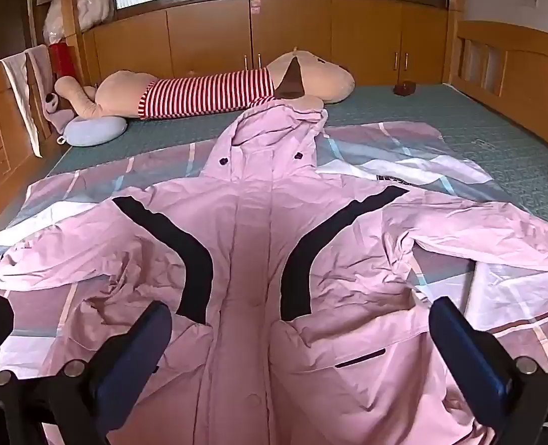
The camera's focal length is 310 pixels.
Query: Please tell me the depth of point (350, 33) as seen from the camera. (Unit: millimetres)
Result: 1368 mm
Query: Give the depth of point (192, 368) relative to the camera. (Unit: millimetres)
Result: 395 mm
Query: Estimate depth: point (223, 55). (Unit: millimetres)
Result: 1380 mm
Query: Looking at this photo, what's the depth of point (230, 208)? (Unit: millimetres)
Result: 699 mm
Query: dist point (227, 293) to point (350, 33)? (Unit: millimetres)
Result: 1482 mm
